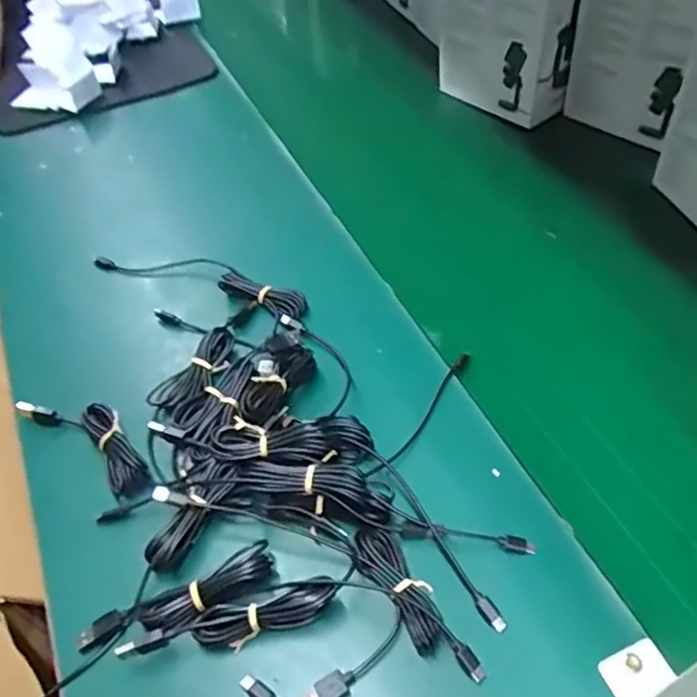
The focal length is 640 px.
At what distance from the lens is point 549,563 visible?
0.424 m

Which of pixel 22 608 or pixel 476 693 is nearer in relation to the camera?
pixel 476 693

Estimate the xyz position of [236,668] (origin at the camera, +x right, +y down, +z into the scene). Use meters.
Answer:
(-0.072, 0.207, 0.405)

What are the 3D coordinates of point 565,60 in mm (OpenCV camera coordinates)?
(247, -326, 738)

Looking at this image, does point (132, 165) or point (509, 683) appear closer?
point (509, 683)

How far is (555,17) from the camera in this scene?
684mm

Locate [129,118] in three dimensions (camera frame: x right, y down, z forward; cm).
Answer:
(-28.2, -29.5, 85.6)

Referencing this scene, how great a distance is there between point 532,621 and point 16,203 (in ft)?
2.292

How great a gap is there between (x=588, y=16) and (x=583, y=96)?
86 mm

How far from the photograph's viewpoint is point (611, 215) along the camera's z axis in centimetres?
70.3

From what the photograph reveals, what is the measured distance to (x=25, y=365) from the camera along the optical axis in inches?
29.80

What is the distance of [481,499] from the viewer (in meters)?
0.460

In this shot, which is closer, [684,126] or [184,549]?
[184,549]

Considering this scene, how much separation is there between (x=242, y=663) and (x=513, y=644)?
175 mm

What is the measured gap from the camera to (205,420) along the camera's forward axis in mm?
505

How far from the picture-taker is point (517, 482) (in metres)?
0.471

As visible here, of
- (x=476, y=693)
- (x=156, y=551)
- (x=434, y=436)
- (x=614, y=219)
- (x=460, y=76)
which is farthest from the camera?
(x=460, y=76)

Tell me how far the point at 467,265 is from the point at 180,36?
24.40 inches

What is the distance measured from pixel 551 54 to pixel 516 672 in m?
0.629

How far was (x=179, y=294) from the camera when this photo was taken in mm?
641

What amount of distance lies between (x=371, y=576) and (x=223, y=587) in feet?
0.328

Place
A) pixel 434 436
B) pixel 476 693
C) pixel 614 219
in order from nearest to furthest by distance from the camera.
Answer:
pixel 476 693, pixel 434 436, pixel 614 219

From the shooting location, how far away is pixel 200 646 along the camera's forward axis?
0.415 metres
